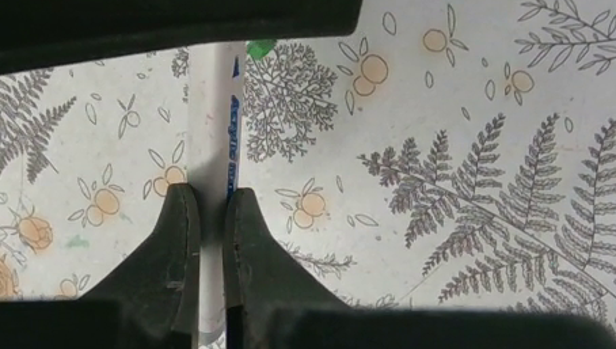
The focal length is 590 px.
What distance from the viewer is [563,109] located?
0.22 metres

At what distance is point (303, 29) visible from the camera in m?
0.10

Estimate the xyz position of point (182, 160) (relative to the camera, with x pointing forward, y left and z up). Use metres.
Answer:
(0.251, 0.055, 0.006)

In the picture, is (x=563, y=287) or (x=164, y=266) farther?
(x=563, y=287)

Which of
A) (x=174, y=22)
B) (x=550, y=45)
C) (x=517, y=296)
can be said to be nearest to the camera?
(x=174, y=22)

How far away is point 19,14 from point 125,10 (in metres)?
0.01

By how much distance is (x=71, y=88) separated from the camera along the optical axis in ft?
0.83

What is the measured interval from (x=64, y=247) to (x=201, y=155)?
0.560ft

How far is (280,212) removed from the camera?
9.81 inches

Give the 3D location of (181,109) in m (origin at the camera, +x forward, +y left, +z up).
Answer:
(0.246, 0.055, 0.028)

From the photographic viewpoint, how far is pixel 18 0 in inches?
2.84

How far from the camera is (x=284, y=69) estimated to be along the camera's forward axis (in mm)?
235

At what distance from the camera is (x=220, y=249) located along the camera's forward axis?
0.330ft

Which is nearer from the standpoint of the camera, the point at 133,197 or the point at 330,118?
the point at 330,118

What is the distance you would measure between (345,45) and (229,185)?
11.0 cm

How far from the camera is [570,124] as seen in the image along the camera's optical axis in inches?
8.83

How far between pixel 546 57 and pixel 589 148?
36 mm

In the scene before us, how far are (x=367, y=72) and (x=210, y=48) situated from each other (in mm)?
118

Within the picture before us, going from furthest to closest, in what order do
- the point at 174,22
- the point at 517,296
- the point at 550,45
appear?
the point at 517,296 > the point at 550,45 > the point at 174,22

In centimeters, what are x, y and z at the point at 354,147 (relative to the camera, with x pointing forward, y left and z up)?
(23.8, -1.7, 1.1)

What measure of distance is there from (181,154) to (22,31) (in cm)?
18.0

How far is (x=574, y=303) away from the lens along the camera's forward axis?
239 mm

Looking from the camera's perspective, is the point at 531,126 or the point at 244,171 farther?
the point at 244,171
